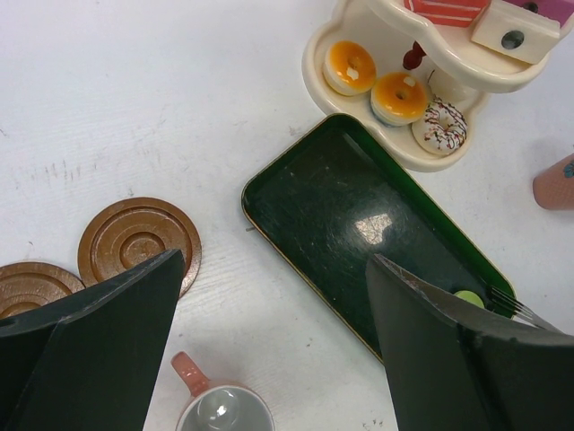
(1) hey, could you tell me where the white sprinkled donut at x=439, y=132 is compared to the gripper's fingertips? i'd like x, y, z in centimetres, with the camera's axes being x right, y forward, z up.
Solution: 19.2, 27.5, 12.3
(2) What is the vector from the point where the gripper's fingertips close together to the pink cup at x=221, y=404? Camera axes: x right, y forward, z up. Unit: centimetres.
Solution: -4.9, 15.0, -14.1
